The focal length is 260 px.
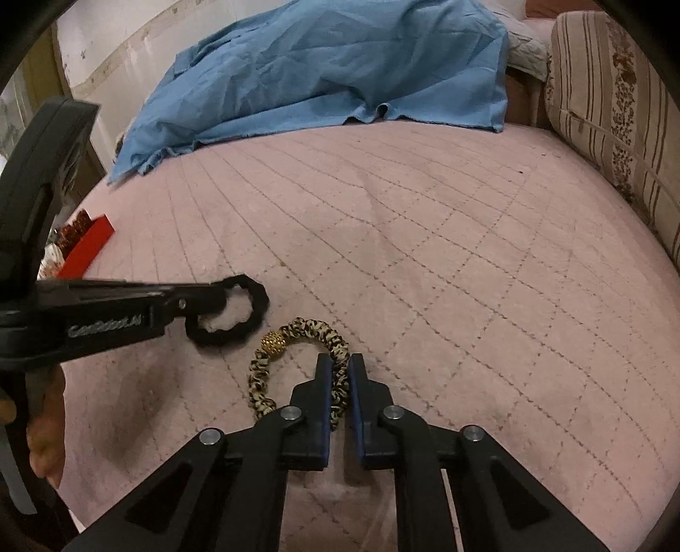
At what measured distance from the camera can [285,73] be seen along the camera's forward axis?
1.189 feet

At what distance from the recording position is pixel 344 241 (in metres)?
0.187

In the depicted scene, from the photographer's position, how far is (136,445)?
0.103 metres

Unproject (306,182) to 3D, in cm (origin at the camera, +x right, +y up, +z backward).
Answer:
(-3.0, 11.5, -25.5)

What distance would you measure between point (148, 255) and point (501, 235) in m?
0.335

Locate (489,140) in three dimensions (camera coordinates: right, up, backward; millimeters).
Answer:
(231, 228, -291)

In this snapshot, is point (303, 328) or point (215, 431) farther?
point (303, 328)

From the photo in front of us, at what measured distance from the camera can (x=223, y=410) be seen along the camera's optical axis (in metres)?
0.118

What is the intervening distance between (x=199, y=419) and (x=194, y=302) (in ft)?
0.219

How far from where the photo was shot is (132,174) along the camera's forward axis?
484 mm

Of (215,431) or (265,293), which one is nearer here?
(215,431)

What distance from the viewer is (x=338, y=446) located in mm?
101

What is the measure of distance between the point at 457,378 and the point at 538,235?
0.146m

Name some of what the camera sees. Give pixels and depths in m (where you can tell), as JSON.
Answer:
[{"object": "pink quilted cover", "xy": [425, 255], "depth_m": 0.166}, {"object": "red open box", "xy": [87, 249]}, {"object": "gold bead", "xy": [273, 344], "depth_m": 0.135}, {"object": "striped floral bolster", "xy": [616, 111]}, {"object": "crumpled blue cloth", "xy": [332, 72], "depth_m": 0.351}]

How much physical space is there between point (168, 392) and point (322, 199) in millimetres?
200

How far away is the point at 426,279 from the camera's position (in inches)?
6.04

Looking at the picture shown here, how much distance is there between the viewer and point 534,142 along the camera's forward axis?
0.961 ft

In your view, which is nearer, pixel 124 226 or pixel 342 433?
pixel 342 433
